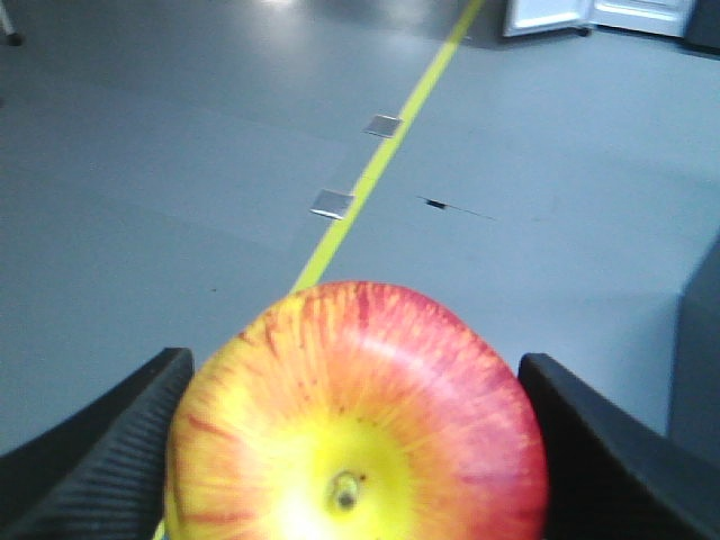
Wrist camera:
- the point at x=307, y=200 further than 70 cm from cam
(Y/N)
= Y
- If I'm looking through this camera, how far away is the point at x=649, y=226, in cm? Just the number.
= 165.6
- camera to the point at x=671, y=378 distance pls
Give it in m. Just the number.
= 1.338
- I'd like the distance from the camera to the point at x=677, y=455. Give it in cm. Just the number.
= 8.9
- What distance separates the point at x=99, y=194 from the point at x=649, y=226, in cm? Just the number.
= 174.7
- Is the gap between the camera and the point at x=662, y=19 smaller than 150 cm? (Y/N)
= N
